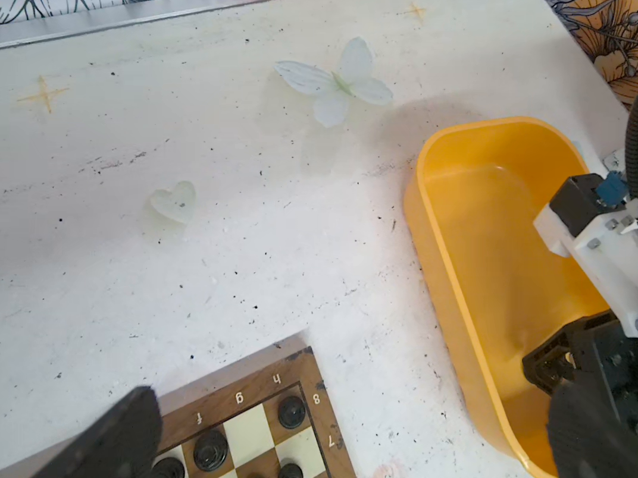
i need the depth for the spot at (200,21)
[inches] 15.1 inches
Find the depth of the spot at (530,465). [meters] 0.251 meters
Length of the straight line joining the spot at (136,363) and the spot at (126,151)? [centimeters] 15.3 centimeters
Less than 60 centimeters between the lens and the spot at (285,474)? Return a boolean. true
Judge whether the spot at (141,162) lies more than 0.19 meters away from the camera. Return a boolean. true
